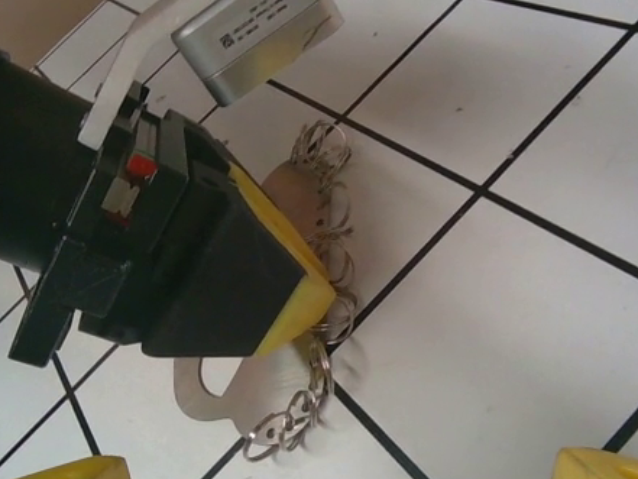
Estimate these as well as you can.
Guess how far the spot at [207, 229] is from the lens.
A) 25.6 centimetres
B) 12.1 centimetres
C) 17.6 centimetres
C
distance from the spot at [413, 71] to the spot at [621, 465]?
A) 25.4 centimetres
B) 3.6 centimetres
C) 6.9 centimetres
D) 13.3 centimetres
A
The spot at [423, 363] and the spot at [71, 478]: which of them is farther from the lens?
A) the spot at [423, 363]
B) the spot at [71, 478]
A
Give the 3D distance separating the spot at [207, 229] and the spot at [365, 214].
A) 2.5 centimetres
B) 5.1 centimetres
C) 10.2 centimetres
C
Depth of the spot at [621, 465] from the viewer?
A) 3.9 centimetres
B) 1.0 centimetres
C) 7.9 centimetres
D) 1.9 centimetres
C
